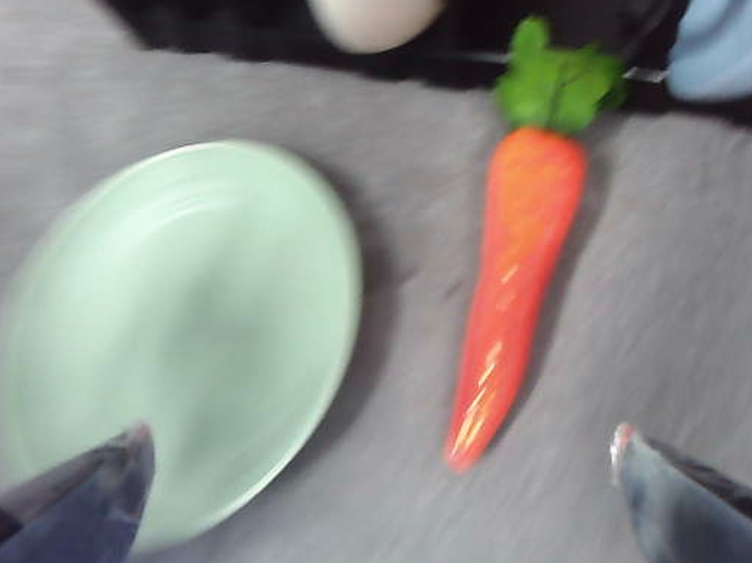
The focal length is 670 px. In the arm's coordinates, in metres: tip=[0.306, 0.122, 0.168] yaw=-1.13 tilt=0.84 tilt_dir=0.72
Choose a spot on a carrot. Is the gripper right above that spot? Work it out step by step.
Carrot: at (553, 89)
Where the gripper would land: (499, 533)
Offset right in the image ≈ 0.040 m
Offset up in the image ≈ 0.168 m
Image right, in the arm's axes = (cos(yaw), sin(yaw)) = (cos(-1.13), sin(-1.13)) = (0.427, -0.904)
Image up, in the arm's axes = (-sin(yaw), cos(yaw)) = (0.904, 0.427)
Move = offset right * image right + offset up * image up = 0.040 * (0.427, -0.904) + 0.168 * (0.904, 0.427) = (0.169, 0.036) m
New position = tip + move = (0.306, 0.122) + (0.169, 0.036) = (0.475, 0.158) m
Length of the move = sqrt(0.169^2 + 0.036^2) = 0.173 m
Lined up (within 0.02 m)? 0.173 >= 0.02, so no
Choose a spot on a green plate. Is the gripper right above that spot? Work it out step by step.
Green plate: at (188, 305)
Where the gripper would land: (499, 533)
Offset right in the image ≈ -0.156 m
Offset up in the image ≈ 0.119 m
Image right, in the arm's axes = (cos(yaw), sin(yaw)) = (cos(-1.13), sin(-1.13)) = (0.427, -0.904)
Image up, in the arm's axes = (-sin(yaw), cos(yaw)) = (0.904, 0.427)
Move = offset right * image right + offset up * image up = -0.156 * (0.427, -0.904) + 0.119 * (0.904, 0.427) = (0.041, 0.192) m
New position = tip + move = (0.306, 0.122) + (0.041, 0.192) = (0.347, 0.314) m
Length of the move = sqrt(0.041^2 + 0.192^2) = 0.196 m
Lined up (within 0.02 m)? 0.196 >= 0.02, so no
